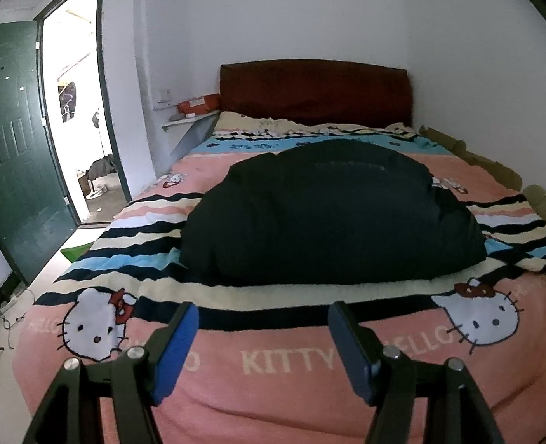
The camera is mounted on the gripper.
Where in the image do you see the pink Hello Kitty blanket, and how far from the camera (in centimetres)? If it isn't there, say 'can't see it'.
(287, 408), 16 centimeters

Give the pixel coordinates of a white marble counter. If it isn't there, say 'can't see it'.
can't see it

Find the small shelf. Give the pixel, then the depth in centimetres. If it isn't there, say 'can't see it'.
(190, 120), 132 centimeters

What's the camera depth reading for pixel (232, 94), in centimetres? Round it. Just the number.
155

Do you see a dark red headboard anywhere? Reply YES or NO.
YES

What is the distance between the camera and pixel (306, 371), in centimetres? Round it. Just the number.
19

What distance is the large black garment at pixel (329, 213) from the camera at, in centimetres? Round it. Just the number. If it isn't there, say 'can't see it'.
30

